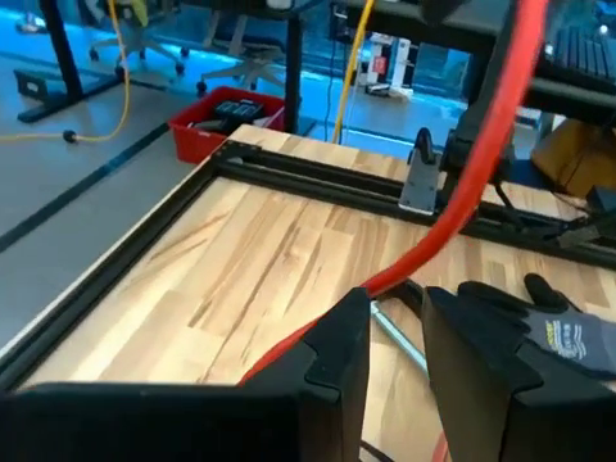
- What's the camera's distance to point (84,49)? Answer in a sentence.
- I'd say 3.34 m.
- Let me know the depth of point (31,73). Answer in a sentence.
- Its depth is about 2.71 m.
- Could you figure out which of point (515,385) and point (592,280) is farther away? Answer in a sentence.
- Point (592,280) is the more distant one.
- How far away from the viewer does point (380,104) sit? Tell me briefly.
- Somewhere near 3.02 m.
- What distance is point (238,75) from the camera at? Tell me briefly.
- Roughly 2.87 m from the viewpoint.
- Quick sanity check: point (73,67) more than 6.6 m out from the camera?
- No
